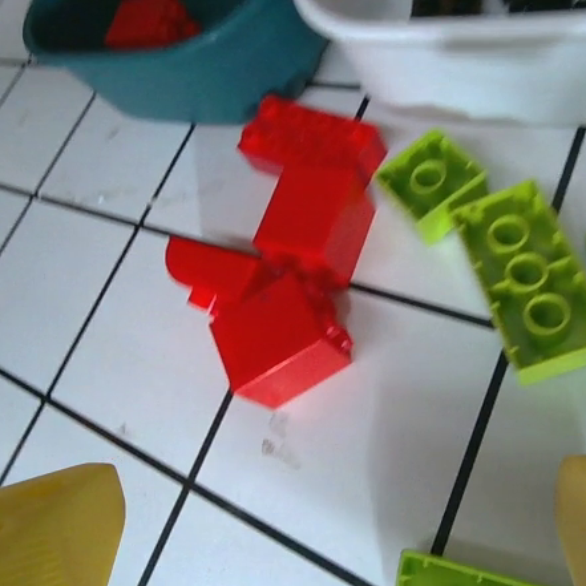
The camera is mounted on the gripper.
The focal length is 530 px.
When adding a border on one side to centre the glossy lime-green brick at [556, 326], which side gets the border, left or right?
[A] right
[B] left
A
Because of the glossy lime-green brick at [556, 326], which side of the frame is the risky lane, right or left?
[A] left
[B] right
B
